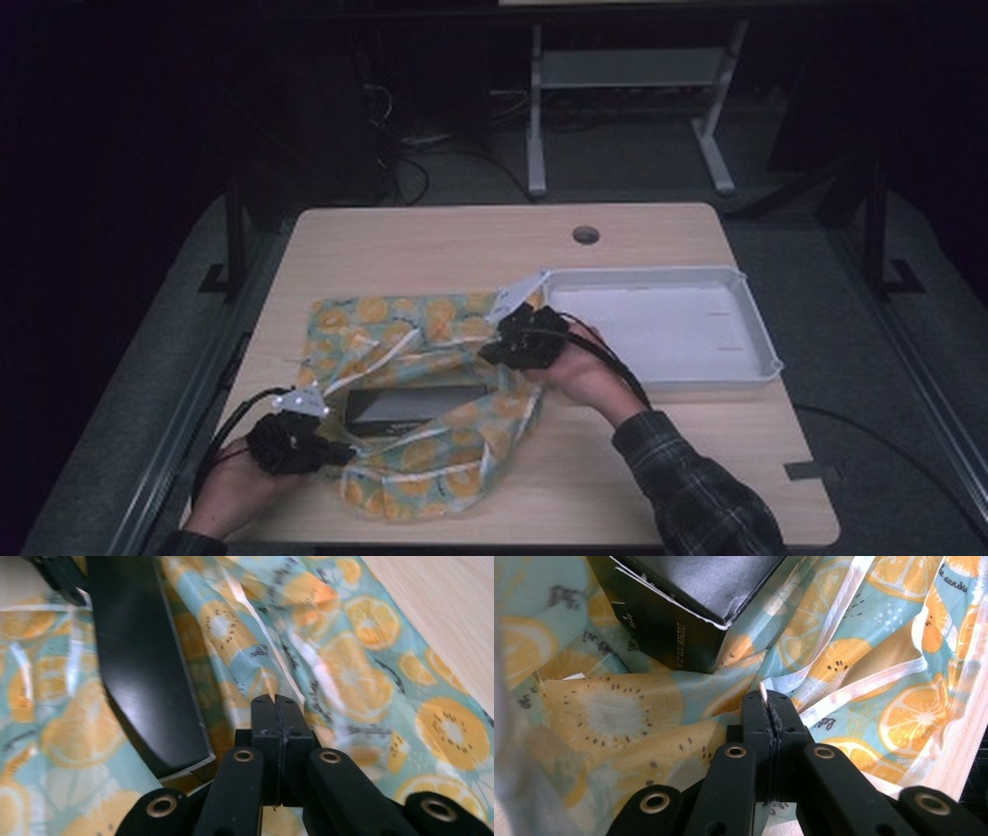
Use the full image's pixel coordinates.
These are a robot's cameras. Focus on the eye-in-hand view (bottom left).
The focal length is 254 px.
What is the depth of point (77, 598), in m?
0.214
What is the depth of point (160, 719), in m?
0.135
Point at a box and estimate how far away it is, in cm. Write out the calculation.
Pixel: (144, 666)
Edge pixels: (102, 684), (183, 660)
Span in the image = √((183 - 102)² + (684 - 660)²) = 84 px
Real span ≈ 4.8 cm
Depth = focal length × real span / span in the image = 254 × 4.8 / 84 = 14.5 cm
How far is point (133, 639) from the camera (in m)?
0.158
